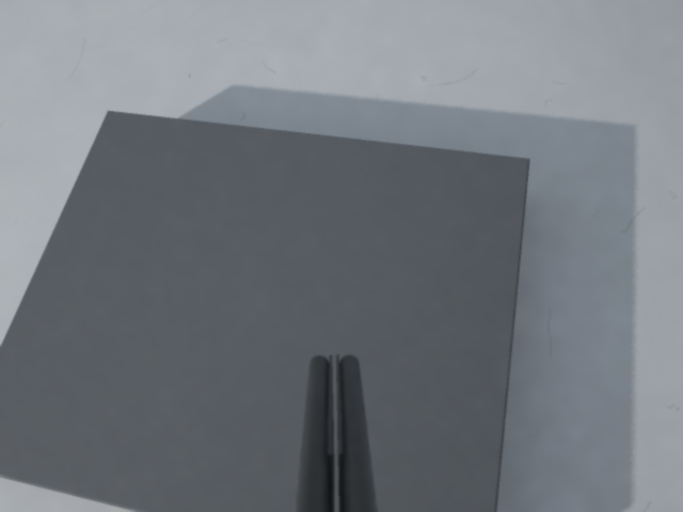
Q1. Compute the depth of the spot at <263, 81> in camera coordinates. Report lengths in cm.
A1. 25

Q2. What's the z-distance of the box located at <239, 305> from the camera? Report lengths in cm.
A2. 18

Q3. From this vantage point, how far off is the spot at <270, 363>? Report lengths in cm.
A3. 18

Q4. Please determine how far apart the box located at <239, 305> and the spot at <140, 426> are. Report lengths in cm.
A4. 5

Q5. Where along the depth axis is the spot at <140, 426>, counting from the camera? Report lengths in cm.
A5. 17

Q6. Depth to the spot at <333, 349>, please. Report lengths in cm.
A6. 18

